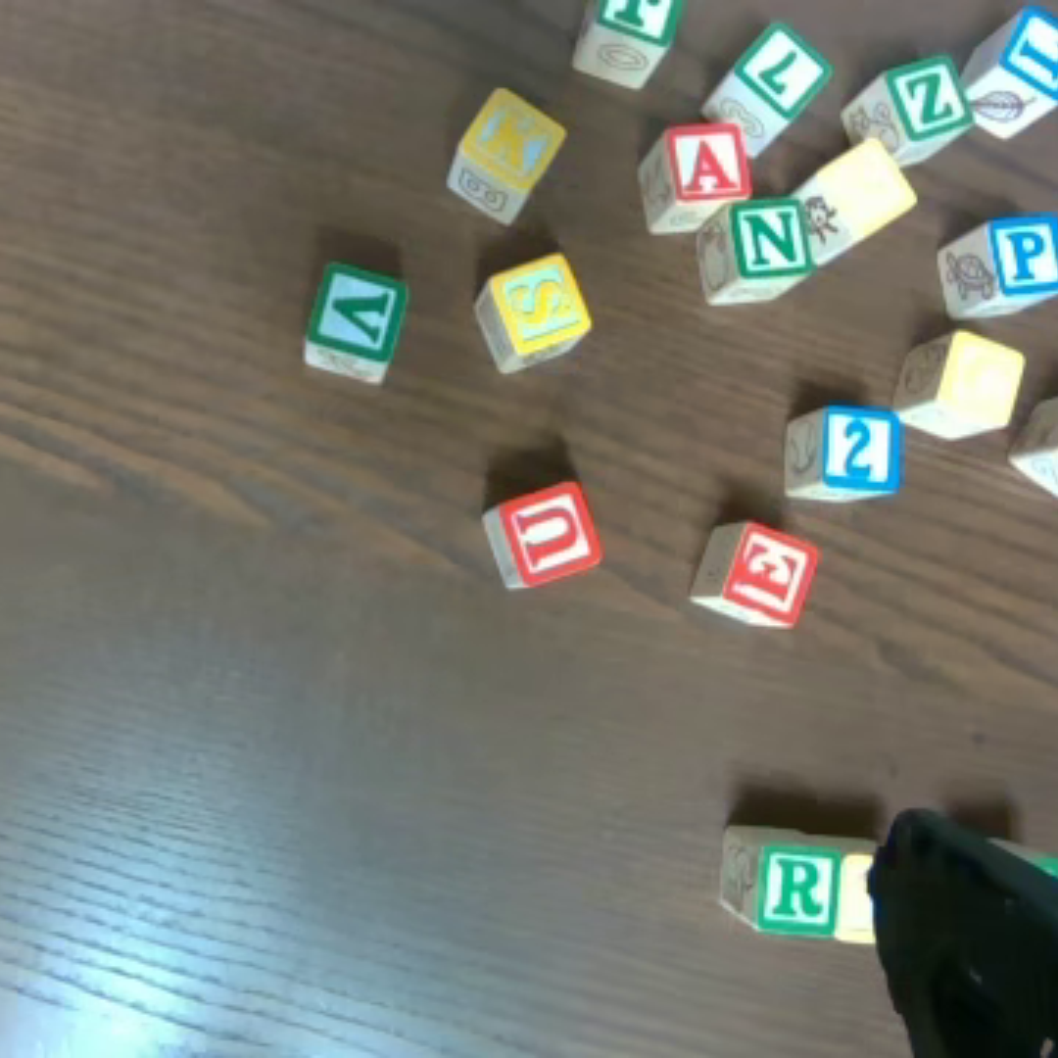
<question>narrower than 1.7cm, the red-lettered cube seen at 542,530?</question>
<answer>no</answer>
